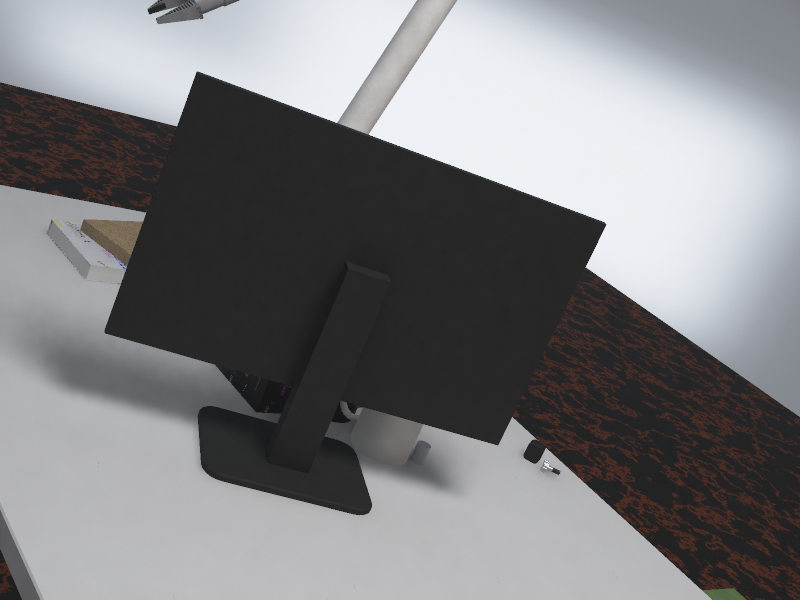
**How far is the monitor near column 341, row 285 from me, looking through this camera? No need to be exact.**
131 centimeters.

**Can you tell how far the spot at column 239, row 471 is from the camera? No need to be exact.**
Depth: 134 centimeters.

**Please report the distance between the lens and the spot at column 197, row 363. No need to be exact.**
159 centimeters, roughly.

**depth from camera for the cap near column 420, row 452
No need to be exact.**
Somewhere near 157 centimeters.

**Distance from the monitor near column 341, row 285 to the cap near column 420, row 452? No need to be exact.**
Best guess: 36 centimeters.

